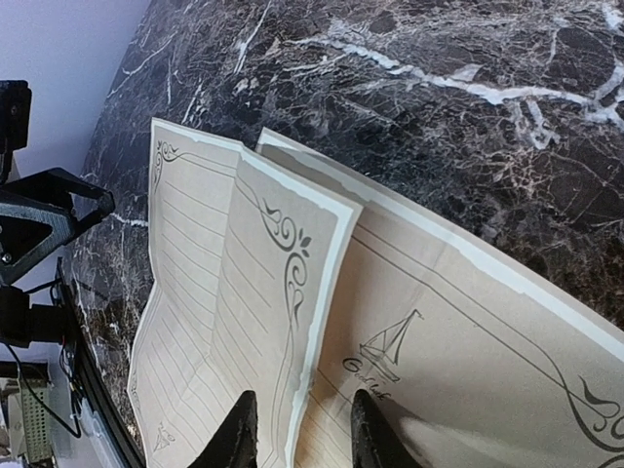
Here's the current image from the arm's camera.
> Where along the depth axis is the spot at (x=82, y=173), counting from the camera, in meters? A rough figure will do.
Maybe 0.54 m.
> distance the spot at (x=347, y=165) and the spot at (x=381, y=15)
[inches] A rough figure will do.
roughly 3 in
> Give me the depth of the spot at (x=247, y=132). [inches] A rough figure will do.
The camera is 8 in from the spot at (x=247, y=132).
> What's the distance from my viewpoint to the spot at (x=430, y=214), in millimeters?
I'd say 120 mm.
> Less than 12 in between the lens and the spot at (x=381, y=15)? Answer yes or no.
yes
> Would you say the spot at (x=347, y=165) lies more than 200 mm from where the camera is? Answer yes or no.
no
